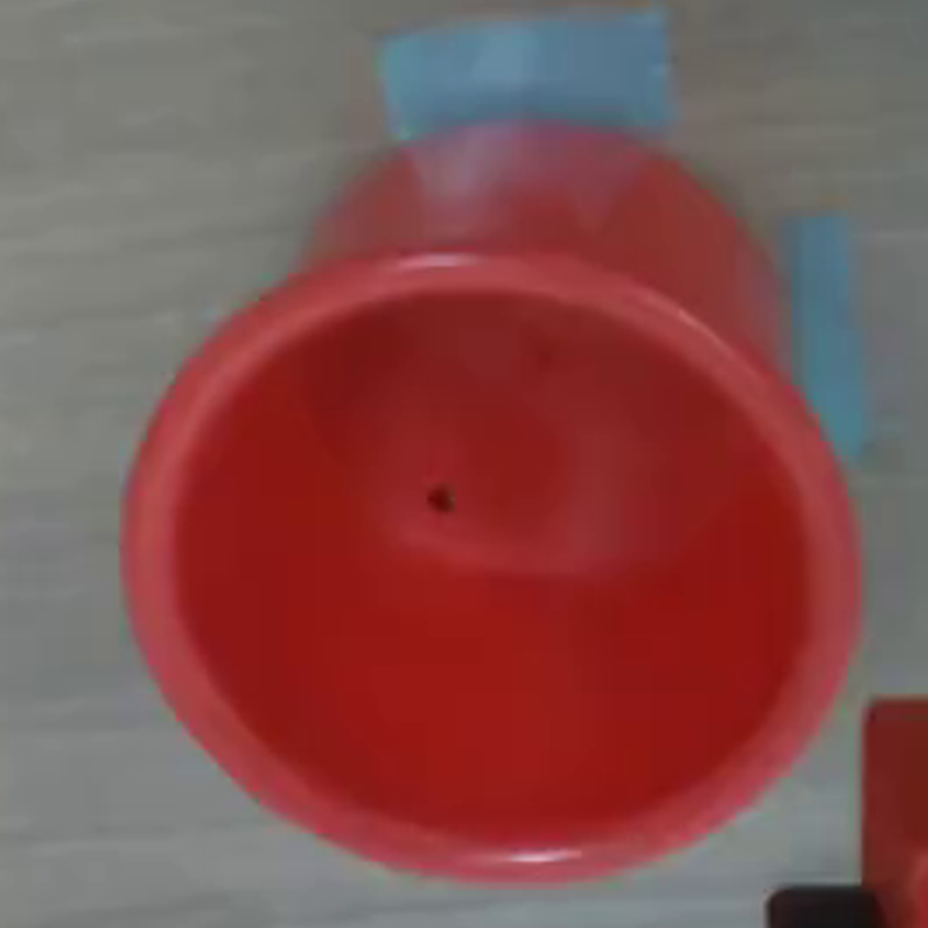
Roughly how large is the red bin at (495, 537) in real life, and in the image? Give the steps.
Actual span ~ 10.4 cm
Opposite edges: (253, 791), (773, 271)
Apparent span = sqrt((773 - 253)**2 + (791 - 271)**2) = 735 px
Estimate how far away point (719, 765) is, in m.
0.289
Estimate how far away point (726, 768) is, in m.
0.289
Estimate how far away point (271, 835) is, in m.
0.384
